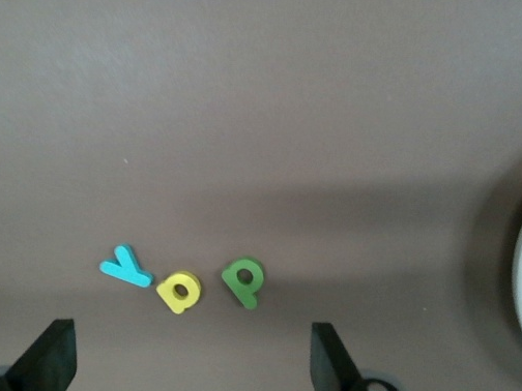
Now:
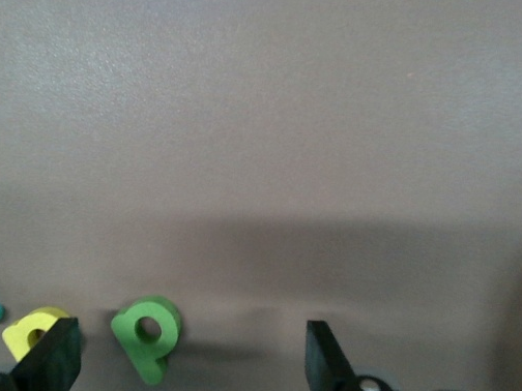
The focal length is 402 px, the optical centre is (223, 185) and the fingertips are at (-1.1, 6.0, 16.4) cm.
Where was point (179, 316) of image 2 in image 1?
[262, 266]
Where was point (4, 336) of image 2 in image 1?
[158, 291]
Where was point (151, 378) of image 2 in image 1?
[250, 305]
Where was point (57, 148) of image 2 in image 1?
[169, 157]
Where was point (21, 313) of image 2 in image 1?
[164, 276]
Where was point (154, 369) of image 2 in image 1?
[252, 299]
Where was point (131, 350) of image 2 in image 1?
[236, 290]
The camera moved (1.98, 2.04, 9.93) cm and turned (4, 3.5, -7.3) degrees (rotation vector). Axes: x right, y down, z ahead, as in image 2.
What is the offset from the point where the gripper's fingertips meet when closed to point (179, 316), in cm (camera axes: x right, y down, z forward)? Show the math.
Same point in image 1: (262, 266)
Lens distortion: small
Corrected for the turn = (262, 266) rotated by (-4, -3.5, 7.3) degrees = (225, 298)
Disparity in x = 225 − 179 = 46 px
Pixels from centre = 225 − 223 = 2 px
Depth = (focal length × move right − pixels from centre × move ahead) / disparity = (402 × 1.98 − 2 × 9.93) / 46 = (795.96 − 19.86) / 46 = 776.1 / 46 = 16.9 cm
Right of the camera = (x − centre x) × depth / focal length = (179 − 223) × 16.9 / 402 = -1.8 cm
Down from the camera = (y − centre y) × depth / focal length = (316 − 185) × 16.9 / 402 = 5.5 cm
From the fingertips = (right, down, depth) − fingertips = (-1.8, 5.5, 16.9) − (-1.1, 6.0, 16.4) = (-0.7, -0.5, 0.5) cm
Is that point where the fingertips would close? maybe
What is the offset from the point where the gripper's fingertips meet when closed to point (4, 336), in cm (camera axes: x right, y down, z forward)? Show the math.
Same point in image 1: (158, 291)
Lens distortion: small
Corrected for the turn = (158, 291) rotated by (-4, -3.5, 7.3) degrees = (116, 312)
Disparity in x = 116 − 4 = 112 px
Pixels from centre = 116 − 223 = -107 px
Depth = (focal length × move right − pixels from centre × move ahead) / disparity = (402 × 1.98 − (-107) × 9.93) / 112 = (795.96 − (-1062.51)) / 112 = 1858.47 / 112 = 16.6 cm
Right of the camera = (x − centre x) × depth / focal length = (4 − 223) × 16.6 / 402 = -9.0 cm
Down from the camera = (y − centre y) × depth / focal length = (336 − 185) × 16.6 / 402 = 6.2 cm
From the fingertips = (right, down, depth) − fingertips = (-9.0, 6.2, 16.6) − (-1.1, 6.0, 16.4) = (-7.9, 0.2, 0.2) cm
Is that point where the fingertips would close? no
